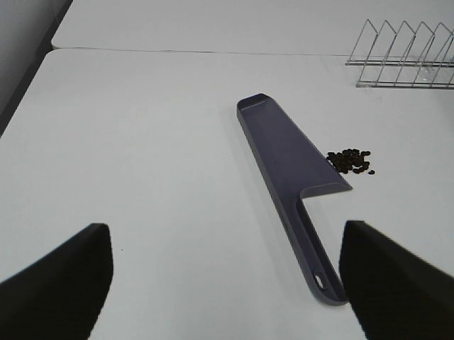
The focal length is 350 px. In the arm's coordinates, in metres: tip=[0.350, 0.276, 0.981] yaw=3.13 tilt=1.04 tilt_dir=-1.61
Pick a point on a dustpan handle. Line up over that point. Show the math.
Dustpan handle: at (315, 266)
Spot straight below the gripper: below the picture
Error right in the picture ≈ 0.117 m
Error up in the picture ≈ 0.092 m
Picture right, in the arm's axes = (cos(yaw), sin(yaw)) = (cos(3.13), sin(3.13)) = (-1.000, 0.012)
Picture up, in the arm's axes = (-sin(yaw), cos(yaw)) = (-0.012, -1.000)
Move = error right × picture right + error up × picture up = 0.117 × (-1.000, 0.012) + 0.092 × (-0.012, -1.000) = (-0.118, -0.091) m
Goal = tip + move = (0.350, 0.276) + (-0.118, -0.091) = (0.232, 0.185) m
Length of the move = √((-0.118)² + (-0.091)²) = 0.149 m
Lined up to begin with (within 0.02 m)? 0.149 ≥ 0.02, so no
